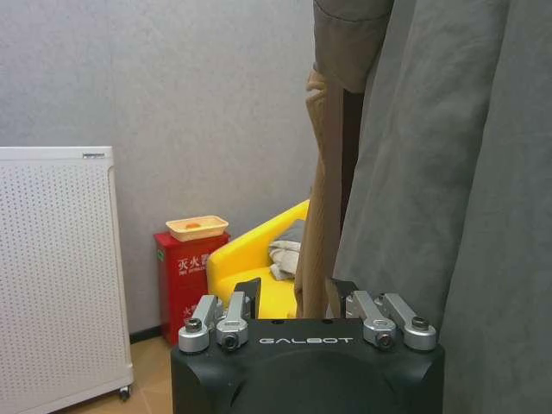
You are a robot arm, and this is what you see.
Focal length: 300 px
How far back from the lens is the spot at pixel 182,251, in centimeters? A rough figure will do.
roughly 137 cm
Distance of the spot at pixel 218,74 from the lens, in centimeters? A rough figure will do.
roughly 147 cm
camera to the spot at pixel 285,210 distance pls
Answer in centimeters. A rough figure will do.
roughly 179 cm
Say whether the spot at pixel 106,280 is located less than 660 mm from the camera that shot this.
no
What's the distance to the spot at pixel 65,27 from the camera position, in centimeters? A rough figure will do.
roughly 115 cm
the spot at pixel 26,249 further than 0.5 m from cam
yes
